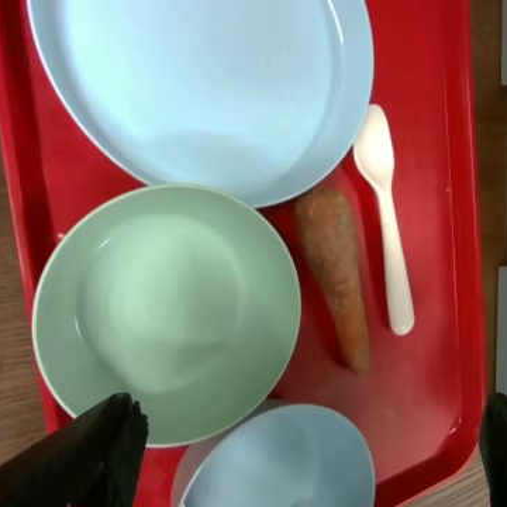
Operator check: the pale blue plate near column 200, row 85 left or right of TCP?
Looks like left.
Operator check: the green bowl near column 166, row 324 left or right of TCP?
Looks like left.
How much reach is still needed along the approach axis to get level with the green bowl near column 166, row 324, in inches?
Around 5.2 in forward.
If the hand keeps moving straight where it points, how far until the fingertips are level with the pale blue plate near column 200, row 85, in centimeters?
About 19.4 cm.
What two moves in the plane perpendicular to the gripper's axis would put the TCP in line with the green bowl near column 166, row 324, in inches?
It's 3.1 in left and 2.7 in down.
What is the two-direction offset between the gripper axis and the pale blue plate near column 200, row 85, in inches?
Go 2.4 in left and 1.8 in up.
